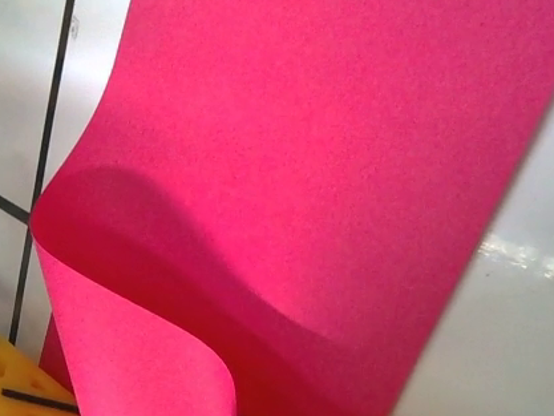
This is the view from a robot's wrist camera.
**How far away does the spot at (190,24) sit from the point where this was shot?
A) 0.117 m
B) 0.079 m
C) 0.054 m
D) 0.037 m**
A

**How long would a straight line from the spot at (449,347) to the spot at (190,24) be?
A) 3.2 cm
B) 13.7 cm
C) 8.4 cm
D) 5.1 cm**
C

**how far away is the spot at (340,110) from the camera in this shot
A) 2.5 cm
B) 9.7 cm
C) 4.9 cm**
B

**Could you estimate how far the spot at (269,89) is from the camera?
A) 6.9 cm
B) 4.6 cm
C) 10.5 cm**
C

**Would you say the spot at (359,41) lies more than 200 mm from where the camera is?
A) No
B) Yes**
A

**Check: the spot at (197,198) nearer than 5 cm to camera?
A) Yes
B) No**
B

